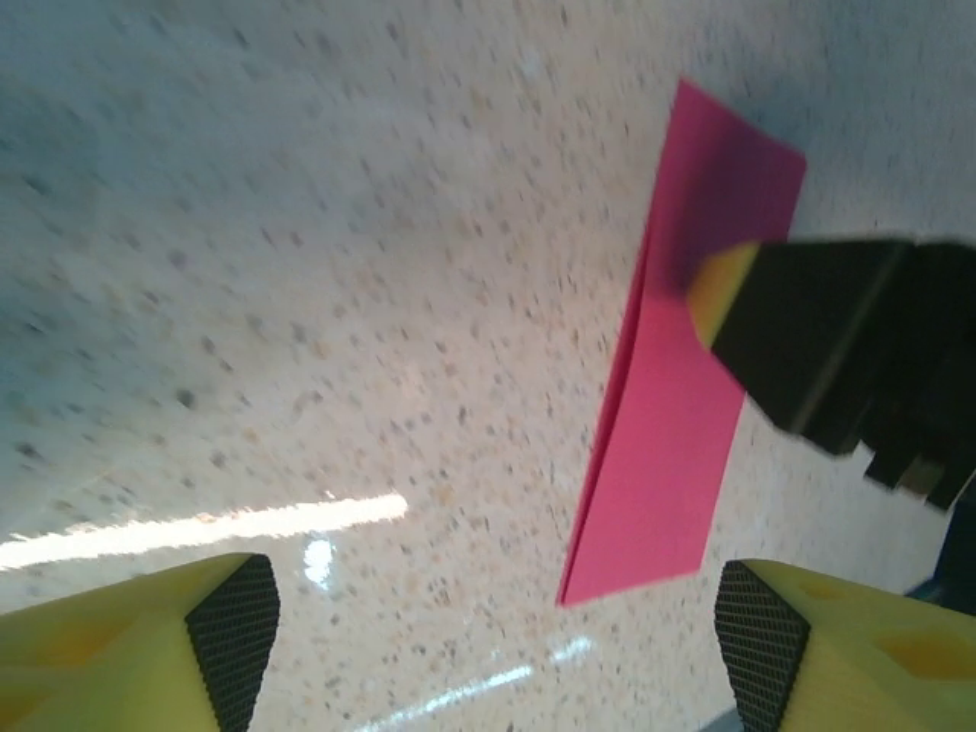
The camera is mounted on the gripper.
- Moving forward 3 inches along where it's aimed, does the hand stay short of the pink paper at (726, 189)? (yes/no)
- yes
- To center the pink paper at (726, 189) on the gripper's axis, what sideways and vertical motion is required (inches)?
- It's 3.4 inches right and 1.2 inches up in the gripper's frame.
